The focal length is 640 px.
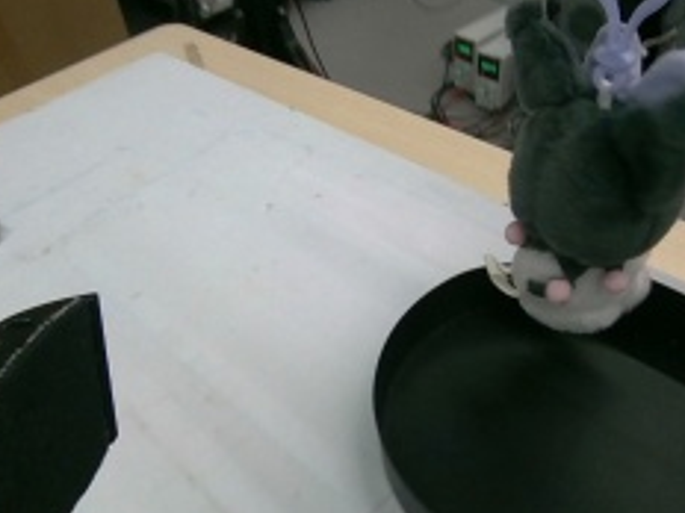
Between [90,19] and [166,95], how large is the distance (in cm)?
156.0

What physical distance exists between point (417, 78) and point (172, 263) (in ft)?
5.420

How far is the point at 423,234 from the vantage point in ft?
1.256

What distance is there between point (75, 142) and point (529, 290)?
394mm

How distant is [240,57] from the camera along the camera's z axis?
2.081 feet

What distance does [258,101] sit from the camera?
20.65 inches

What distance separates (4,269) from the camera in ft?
1.319

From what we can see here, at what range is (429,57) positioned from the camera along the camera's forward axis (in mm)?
2011

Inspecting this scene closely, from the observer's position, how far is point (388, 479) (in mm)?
258

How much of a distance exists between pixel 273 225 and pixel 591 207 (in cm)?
22.4

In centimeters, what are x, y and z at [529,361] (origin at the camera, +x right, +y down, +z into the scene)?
(9.0, 5.0, 30.4)

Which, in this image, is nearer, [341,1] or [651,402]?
[651,402]

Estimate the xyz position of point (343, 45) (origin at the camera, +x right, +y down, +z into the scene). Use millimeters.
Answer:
(5, -687, 2133)

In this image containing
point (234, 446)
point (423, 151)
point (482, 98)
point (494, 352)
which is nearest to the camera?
point (234, 446)

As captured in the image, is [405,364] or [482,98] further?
[482,98]

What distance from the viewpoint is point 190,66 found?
58.8 cm

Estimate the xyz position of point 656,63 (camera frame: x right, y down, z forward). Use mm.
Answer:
(105, -64, 216)

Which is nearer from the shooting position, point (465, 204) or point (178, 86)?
point (465, 204)

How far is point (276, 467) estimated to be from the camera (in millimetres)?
279

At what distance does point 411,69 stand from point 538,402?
179.3 cm

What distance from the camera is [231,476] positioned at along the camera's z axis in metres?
0.278

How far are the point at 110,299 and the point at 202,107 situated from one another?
21.4 centimetres

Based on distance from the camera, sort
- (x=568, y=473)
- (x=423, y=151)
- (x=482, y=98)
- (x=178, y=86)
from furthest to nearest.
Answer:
(x=482, y=98), (x=178, y=86), (x=423, y=151), (x=568, y=473)
